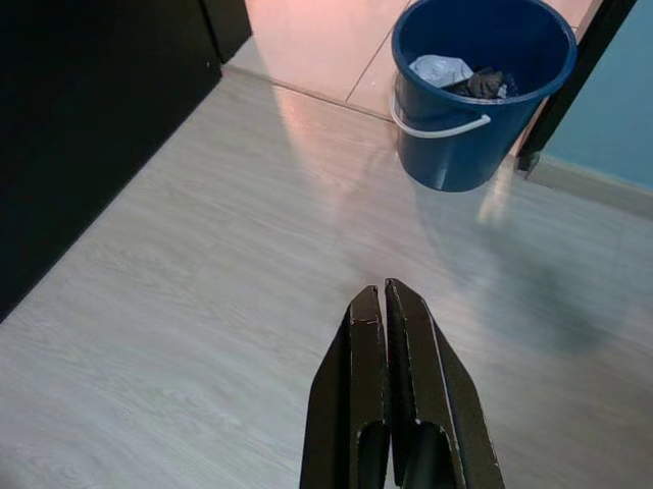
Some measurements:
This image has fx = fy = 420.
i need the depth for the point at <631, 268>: About 80.3 centimeters.
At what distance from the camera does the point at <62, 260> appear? About 83.4 centimeters.
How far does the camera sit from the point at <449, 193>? About 88.5 centimeters.
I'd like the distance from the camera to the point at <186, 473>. About 65.5 centimeters.
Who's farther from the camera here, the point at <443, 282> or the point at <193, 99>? The point at <193, 99>.
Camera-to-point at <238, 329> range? About 76.3 centimeters.
